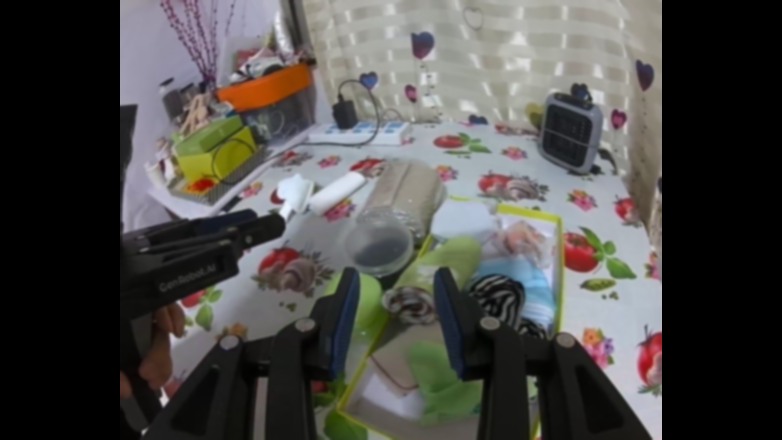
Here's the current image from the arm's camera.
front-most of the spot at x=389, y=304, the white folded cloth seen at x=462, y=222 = the spot at x=389, y=304
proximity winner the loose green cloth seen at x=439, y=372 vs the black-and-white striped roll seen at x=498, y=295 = the loose green cloth
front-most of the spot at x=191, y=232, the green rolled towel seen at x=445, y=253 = the spot at x=191, y=232
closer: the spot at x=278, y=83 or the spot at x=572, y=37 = the spot at x=572, y=37
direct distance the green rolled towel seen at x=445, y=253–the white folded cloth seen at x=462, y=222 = 4.5 cm
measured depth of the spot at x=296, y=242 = 35.6 cm
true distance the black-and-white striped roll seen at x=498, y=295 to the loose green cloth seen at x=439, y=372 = 8.0 cm
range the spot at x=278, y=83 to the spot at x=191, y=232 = 54.8 cm
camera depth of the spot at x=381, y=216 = 28.1 cm
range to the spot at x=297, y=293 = 28.9 cm
